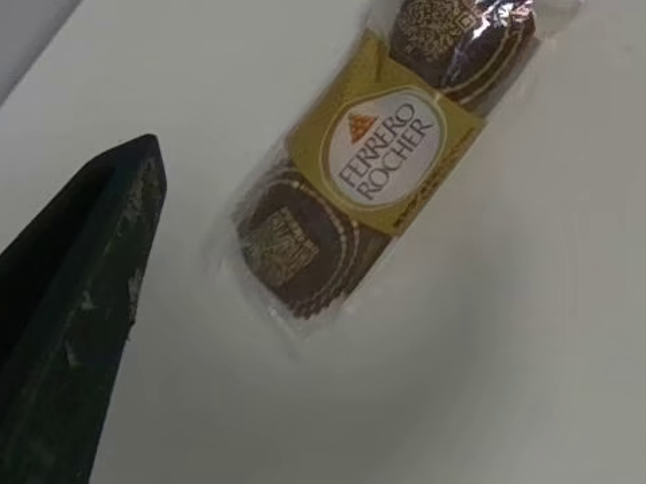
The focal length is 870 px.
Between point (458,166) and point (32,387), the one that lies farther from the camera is point (458,166).
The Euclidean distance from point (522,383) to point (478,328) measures 21 mm.
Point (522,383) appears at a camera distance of 254 mm.
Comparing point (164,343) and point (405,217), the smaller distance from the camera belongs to point (405,217).
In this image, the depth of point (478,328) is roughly 259 mm.
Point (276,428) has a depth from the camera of 289 mm.
